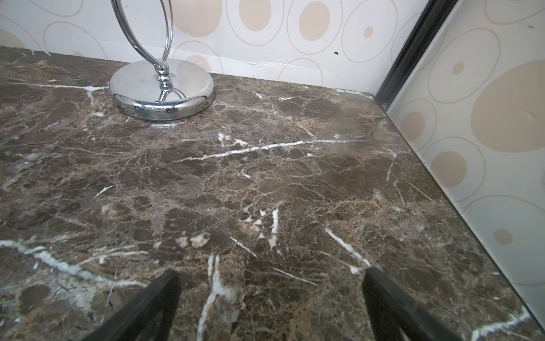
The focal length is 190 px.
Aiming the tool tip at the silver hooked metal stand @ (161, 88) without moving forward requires 6.4 inches to the left and 2.4 inches up.
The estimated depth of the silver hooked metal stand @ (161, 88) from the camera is 10.9 inches.
